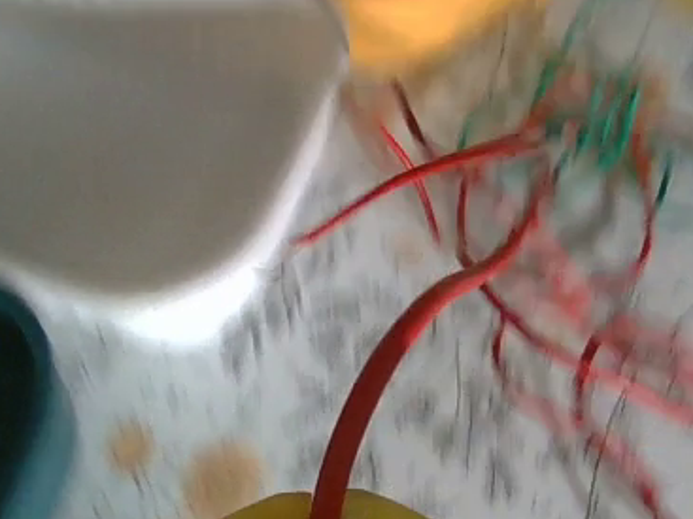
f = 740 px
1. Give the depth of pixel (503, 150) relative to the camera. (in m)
It's 0.336 m away.
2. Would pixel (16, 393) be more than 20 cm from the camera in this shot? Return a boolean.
true
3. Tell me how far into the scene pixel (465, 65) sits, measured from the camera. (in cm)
The camera is 36.0 cm from pixel (465, 65).
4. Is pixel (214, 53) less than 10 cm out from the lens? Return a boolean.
false
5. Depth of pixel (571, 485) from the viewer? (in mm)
It's 268 mm away.
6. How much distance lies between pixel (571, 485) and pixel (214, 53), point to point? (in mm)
I'd say 242 mm.
